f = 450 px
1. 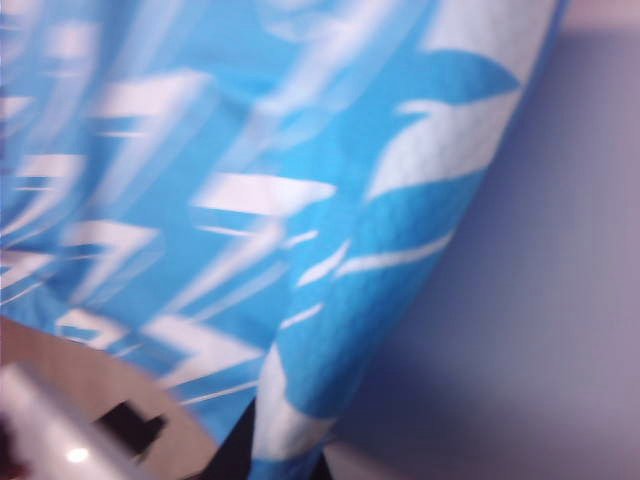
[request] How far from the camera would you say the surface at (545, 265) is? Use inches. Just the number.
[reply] 4.5
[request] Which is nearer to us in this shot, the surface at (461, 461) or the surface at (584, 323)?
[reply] surface at (584, 323)
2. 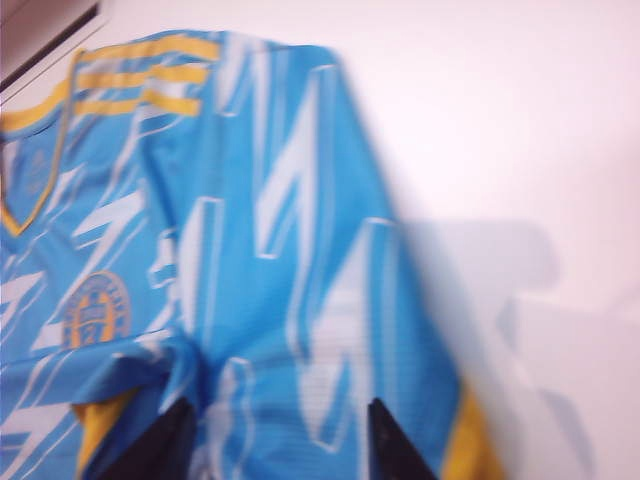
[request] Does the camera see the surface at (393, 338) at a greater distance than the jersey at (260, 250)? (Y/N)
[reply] N
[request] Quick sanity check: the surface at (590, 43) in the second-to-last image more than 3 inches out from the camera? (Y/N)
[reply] Y
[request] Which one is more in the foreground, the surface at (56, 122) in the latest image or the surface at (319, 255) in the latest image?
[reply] surface at (319, 255) in the latest image
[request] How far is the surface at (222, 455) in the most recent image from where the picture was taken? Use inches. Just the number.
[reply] 8.6
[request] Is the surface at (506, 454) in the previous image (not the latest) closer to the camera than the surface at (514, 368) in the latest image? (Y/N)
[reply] Y
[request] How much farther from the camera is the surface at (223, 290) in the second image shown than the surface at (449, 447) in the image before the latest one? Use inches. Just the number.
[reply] 4.0
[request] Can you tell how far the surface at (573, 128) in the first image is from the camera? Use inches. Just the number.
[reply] 4.2
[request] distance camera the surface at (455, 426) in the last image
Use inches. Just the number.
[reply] 6.5
